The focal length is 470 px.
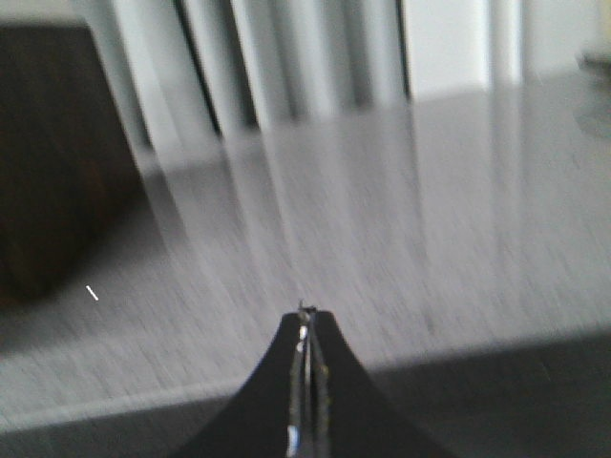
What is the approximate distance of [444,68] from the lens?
0.775 meters

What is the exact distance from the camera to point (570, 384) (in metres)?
0.231

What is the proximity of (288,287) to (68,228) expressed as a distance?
0.694 feet

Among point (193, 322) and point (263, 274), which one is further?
point (263, 274)

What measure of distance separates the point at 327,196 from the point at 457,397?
0.242 meters

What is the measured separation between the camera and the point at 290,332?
0.326ft

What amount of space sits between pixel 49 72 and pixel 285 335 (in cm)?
40.8

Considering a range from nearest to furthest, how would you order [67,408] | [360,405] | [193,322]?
[360,405] < [67,408] < [193,322]

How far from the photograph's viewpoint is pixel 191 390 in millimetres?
237

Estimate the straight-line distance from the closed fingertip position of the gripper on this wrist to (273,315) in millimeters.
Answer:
170

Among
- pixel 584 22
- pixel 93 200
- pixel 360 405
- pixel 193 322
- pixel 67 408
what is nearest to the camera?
pixel 360 405

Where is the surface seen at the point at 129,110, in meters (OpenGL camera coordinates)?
(-0.309, 0.187, -0.808)

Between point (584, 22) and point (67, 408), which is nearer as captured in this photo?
point (67, 408)

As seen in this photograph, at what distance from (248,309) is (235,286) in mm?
34

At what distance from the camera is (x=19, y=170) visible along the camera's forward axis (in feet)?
1.130

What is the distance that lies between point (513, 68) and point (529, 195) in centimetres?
50.5

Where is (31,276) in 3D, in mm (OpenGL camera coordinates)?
(-202, -41, -343)

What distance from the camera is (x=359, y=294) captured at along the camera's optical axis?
285 millimetres

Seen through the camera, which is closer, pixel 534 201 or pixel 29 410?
pixel 29 410

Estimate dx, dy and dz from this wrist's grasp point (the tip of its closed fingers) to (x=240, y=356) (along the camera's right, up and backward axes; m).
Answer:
(-0.038, -0.042, -0.136)

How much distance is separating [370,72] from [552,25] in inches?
11.75

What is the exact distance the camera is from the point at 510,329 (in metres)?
0.231

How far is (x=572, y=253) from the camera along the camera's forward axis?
0.283 m

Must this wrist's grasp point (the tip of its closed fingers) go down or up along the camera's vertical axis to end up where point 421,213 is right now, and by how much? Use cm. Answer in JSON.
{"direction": "up", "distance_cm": 3.7}

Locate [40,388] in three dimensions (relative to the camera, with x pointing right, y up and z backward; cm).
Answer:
(-14.9, -9.4, -26.2)

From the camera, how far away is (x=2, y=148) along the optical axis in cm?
32.9

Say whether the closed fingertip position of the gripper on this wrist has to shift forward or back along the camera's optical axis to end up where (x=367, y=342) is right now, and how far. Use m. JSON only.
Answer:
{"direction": "forward", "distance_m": 0.126}
